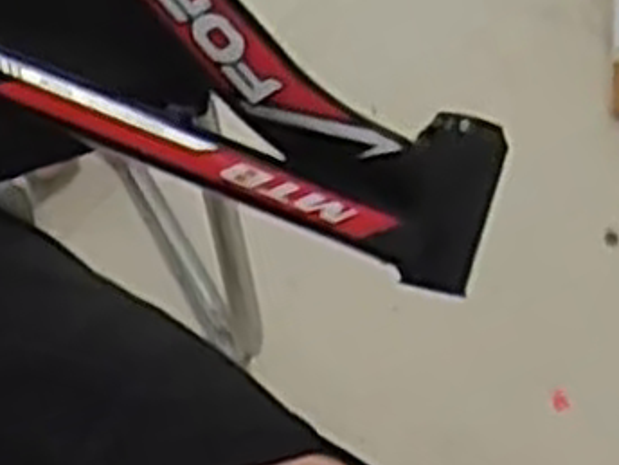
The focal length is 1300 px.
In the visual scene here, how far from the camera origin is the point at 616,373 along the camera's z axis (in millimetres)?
1284

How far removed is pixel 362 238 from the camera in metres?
0.895

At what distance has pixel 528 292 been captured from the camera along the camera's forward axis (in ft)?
4.393

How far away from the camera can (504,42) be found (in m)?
1.640

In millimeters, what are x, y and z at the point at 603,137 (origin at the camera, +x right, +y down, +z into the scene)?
(328, -104, 1472)

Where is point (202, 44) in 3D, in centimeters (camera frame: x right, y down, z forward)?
(-7.2, -12.5, 88.7)

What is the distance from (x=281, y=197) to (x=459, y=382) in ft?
1.524

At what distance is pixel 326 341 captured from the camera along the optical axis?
128.4 centimetres

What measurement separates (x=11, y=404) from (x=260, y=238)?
0.777 metres

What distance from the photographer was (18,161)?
35.99 inches

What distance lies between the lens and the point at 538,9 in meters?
1.657

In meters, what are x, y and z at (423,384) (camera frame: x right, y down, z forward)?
(0.114, 0.151, 1.291)

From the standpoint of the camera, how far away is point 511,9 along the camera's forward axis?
66.02 inches

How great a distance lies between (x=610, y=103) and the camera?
59.14 inches
